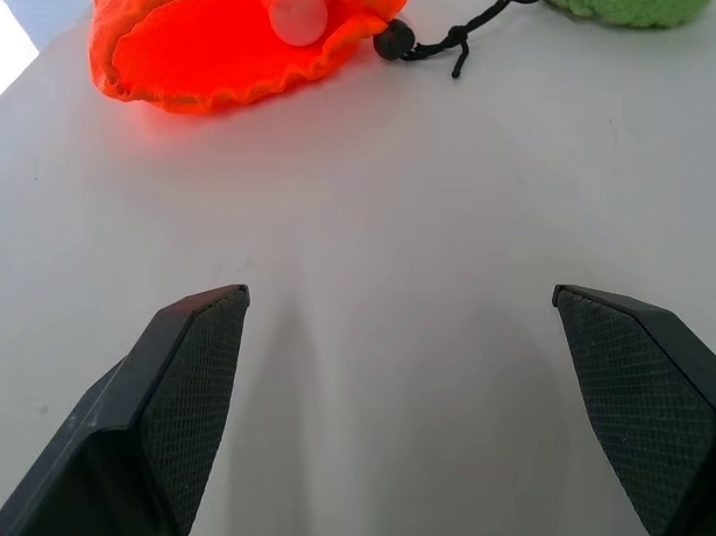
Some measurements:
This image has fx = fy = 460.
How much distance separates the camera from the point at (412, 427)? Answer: 10.4 centimetres
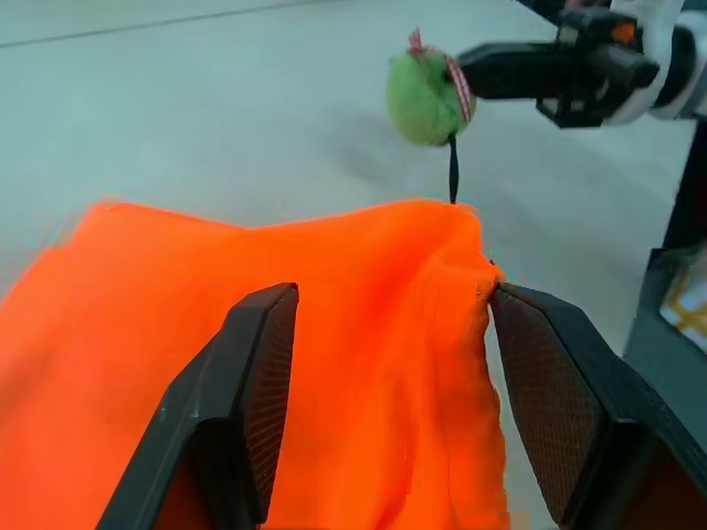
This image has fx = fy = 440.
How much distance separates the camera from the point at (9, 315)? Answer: 15.9 centimetres
